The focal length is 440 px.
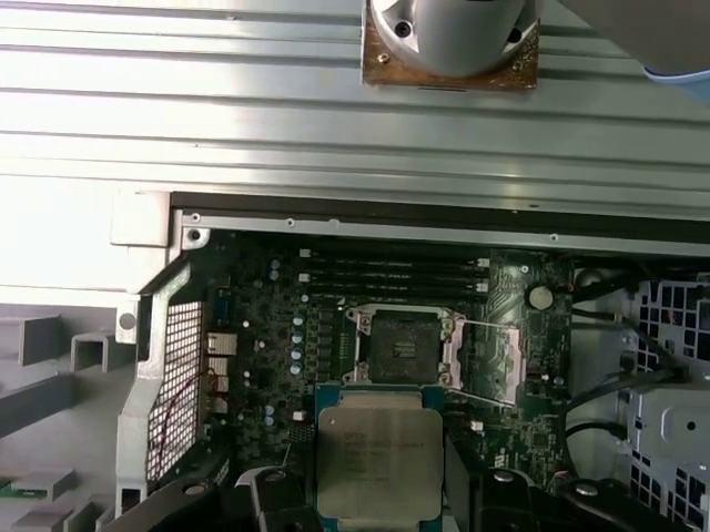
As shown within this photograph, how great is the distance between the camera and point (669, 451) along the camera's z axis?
0.29 meters

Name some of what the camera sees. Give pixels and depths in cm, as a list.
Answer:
- cpu (377, 457): 14.8 cm

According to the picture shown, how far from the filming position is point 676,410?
29.2cm

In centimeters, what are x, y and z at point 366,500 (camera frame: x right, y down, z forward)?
(0.5, 7.8, 14.8)

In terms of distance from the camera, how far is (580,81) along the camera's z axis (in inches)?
15.84

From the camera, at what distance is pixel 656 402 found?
0.29 meters

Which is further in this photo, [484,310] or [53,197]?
[53,197]

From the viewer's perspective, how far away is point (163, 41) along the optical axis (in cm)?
40.5

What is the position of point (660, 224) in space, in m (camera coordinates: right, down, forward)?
(0.160, -0.024, 0.226)

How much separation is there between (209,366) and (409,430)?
24.4 centimetres

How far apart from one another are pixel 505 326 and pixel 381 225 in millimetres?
199

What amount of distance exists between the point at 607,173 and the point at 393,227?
0.28 metres

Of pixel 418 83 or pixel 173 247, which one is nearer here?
pixel 173 247

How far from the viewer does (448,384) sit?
0.37 metres

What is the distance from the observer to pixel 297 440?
0.14 metres

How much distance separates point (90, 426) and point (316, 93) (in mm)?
366

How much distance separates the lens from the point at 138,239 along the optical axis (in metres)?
0.23

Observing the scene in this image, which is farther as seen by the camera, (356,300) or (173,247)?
(356,300)
